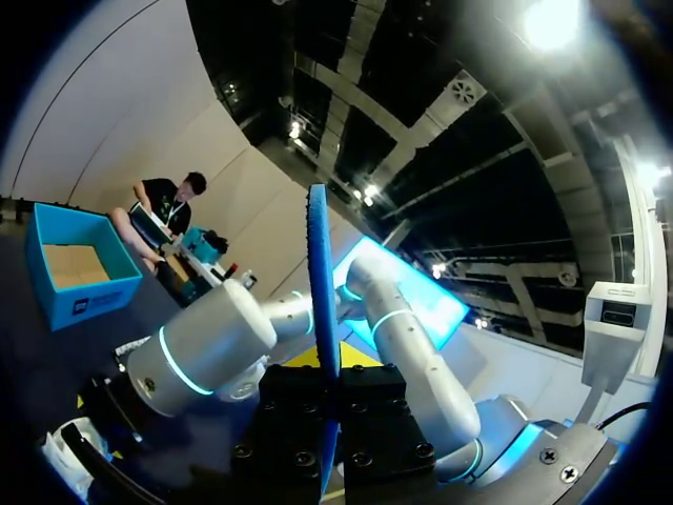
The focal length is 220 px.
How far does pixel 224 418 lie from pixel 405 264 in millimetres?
1481

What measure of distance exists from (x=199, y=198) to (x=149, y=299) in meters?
2.04

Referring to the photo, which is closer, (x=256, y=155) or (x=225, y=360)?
(x=225, y=360)

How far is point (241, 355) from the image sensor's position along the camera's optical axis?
19.5 cm

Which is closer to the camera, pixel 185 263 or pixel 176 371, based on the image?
pixel 176 371

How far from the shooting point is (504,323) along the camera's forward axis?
5.96 m

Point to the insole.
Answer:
(321, 317)

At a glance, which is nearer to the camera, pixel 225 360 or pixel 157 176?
pixel 225 360

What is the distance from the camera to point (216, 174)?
7.555ft

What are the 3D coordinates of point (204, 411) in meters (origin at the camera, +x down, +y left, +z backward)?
(0.457, 0.386, -0.457)

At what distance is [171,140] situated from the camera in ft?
5.20

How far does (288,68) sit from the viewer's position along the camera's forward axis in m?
3.90

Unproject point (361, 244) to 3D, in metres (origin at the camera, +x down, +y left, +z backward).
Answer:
(-0.109, -0.218, -1.817)

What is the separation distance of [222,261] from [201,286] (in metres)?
0.55

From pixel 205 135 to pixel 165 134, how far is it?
0.49 m

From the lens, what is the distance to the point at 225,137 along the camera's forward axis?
2.08 meters

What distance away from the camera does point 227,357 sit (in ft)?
0.61

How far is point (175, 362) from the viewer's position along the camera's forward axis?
162 millimetres
